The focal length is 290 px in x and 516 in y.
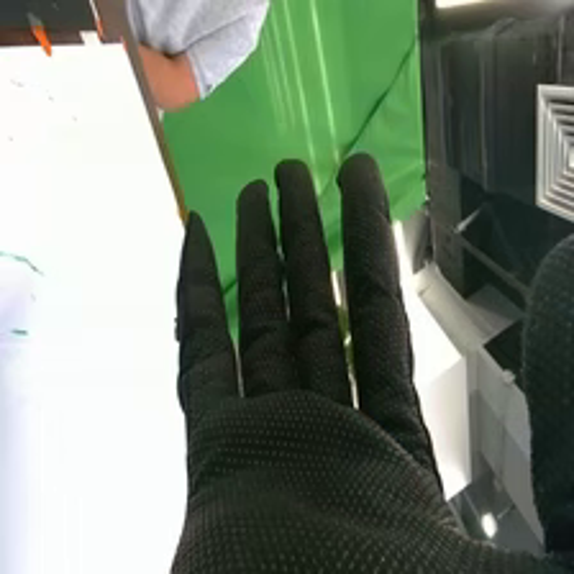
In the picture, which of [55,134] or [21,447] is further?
[55,134]

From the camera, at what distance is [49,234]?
189 mm

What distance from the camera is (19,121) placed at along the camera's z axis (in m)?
0.185

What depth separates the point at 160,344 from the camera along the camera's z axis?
299 millimetres

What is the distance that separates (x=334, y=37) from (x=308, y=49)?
11.9 cm

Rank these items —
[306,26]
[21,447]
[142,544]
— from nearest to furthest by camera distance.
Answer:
[21,447] < [142,544] < [306,26]

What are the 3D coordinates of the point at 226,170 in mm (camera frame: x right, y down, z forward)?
(-277, -282, 1273)

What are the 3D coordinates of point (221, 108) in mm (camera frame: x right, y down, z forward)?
(-283, -411, 1203)

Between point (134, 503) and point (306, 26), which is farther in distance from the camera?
point (306, 26)

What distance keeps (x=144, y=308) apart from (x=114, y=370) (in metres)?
0.067

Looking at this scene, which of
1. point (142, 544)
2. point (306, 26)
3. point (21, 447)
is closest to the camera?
point (21, 447)

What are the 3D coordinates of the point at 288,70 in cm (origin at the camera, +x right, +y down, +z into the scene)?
(-0.6, -51.5, 123.7)

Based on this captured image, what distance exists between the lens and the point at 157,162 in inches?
15.43

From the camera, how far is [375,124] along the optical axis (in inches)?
55.04

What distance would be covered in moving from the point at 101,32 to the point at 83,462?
0.896 feet

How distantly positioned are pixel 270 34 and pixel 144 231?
1024 mm

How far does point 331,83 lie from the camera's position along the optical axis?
1.297m

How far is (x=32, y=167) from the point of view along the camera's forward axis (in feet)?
0.613

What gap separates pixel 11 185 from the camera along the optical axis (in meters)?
0.170

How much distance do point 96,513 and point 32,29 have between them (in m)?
0.205

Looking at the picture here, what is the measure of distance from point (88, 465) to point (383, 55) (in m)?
1.420

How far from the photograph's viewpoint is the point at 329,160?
138.9cm

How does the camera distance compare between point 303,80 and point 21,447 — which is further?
point 303,80
